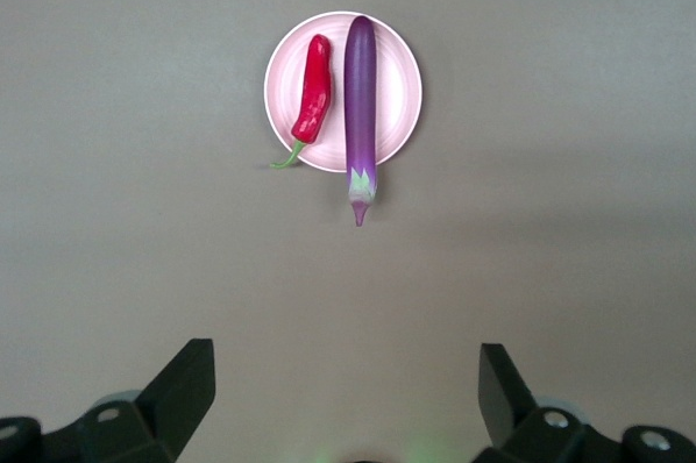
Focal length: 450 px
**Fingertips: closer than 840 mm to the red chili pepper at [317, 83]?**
yes

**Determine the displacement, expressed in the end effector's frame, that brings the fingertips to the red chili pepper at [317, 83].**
62 mm left; 169 mm up; 398 mm forward

